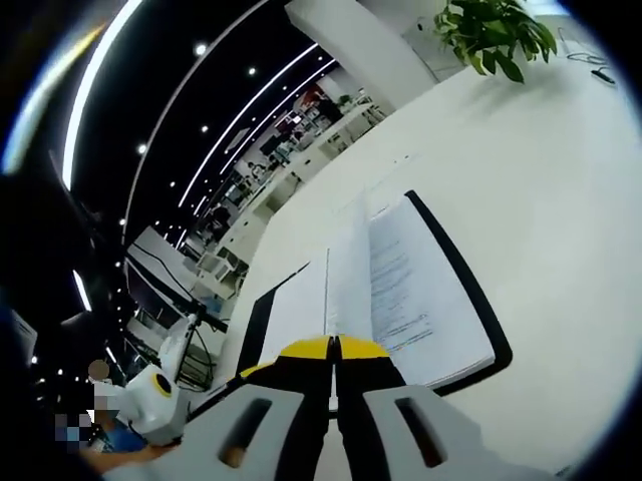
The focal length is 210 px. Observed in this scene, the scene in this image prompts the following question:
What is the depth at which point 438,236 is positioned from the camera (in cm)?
24.3

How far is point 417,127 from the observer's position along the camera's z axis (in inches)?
21.04

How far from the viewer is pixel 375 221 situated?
1.190ft

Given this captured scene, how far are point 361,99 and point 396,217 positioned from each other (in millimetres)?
4999

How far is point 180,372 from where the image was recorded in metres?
0.360

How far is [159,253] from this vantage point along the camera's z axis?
140.71 inches

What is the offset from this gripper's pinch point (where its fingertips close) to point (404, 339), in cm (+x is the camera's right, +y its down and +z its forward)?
(7.1, 3.1, 6.0)

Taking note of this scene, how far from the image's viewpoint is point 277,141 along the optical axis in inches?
199.37

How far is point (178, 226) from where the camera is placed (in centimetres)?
481.9

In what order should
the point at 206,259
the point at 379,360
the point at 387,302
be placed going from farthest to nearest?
the point at 206,259
the point at 387,302
the point at 379,360

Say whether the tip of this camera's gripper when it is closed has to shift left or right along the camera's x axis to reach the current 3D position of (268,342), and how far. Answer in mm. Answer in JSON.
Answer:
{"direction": "left", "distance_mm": 123}

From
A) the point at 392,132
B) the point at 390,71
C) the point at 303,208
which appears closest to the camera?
the point at 392,132

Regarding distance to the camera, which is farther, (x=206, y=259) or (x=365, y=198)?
(x=206, y=259)

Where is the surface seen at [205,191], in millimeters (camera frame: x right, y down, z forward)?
(-3556, -1551, 5188)

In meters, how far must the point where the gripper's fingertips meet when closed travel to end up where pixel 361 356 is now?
0.043

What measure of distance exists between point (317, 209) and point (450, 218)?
0.473m

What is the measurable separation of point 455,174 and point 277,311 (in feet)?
1.415

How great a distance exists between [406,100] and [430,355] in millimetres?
2810

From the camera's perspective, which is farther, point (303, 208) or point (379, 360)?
point (303, 208)

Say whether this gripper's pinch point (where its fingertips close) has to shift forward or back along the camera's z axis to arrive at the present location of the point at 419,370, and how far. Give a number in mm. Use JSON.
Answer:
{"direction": "forward", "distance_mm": 26}

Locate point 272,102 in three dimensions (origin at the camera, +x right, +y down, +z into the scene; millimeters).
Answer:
(-1680, -4236, 5055)

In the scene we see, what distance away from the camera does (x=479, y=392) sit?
10.6 centimetres

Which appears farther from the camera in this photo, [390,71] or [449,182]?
[390,71]

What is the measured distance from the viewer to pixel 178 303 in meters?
0.515

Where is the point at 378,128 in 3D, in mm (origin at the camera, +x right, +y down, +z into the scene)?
(225, -533, 840)

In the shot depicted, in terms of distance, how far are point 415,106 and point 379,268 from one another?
2.627 ft

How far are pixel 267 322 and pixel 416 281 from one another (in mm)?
341
